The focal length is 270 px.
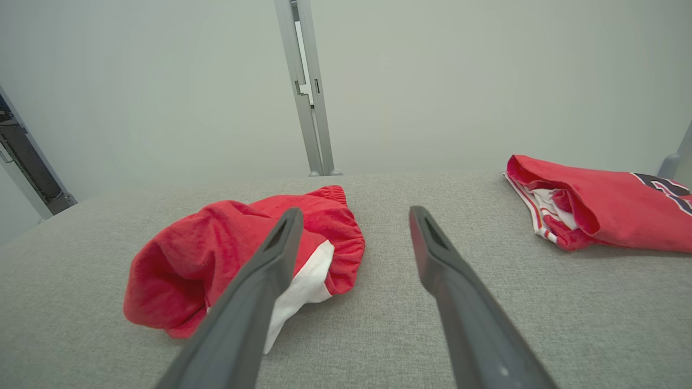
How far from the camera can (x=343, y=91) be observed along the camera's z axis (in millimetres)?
692

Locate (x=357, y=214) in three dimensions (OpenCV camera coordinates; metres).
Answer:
(0.017, 0.027, 0.346)

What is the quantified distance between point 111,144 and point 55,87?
0.733 feet

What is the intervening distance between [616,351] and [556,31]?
26.62 inches

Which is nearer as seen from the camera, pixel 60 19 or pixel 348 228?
pixel 348 228

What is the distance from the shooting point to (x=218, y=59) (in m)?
0.691

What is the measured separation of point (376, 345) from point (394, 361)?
17 millimetres

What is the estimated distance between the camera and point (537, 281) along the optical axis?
230 mm

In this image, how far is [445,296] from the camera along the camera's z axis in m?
0.075

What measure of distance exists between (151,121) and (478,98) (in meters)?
0.934

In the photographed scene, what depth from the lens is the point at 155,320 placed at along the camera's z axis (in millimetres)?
190

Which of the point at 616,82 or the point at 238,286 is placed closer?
the point at 238,286

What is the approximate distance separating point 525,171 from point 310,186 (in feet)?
1.006

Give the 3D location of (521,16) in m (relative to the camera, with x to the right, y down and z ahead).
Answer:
(0.387, -0.389, 0.565)

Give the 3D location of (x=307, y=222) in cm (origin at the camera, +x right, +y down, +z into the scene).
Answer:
(-3.4, 2.7, 24.4)

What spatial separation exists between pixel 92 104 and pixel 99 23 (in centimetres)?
24.6

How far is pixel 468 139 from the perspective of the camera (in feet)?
2.324

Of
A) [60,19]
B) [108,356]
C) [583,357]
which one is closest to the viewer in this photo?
[583,357]

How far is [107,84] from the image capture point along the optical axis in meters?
0.756

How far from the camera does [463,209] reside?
1.088 ft

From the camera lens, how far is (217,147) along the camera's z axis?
818 millimetres

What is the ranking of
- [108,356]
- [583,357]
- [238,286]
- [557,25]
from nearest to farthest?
[238,286], [583,357], [108,356], [557,25]

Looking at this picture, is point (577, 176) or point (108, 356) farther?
point (577, 176)
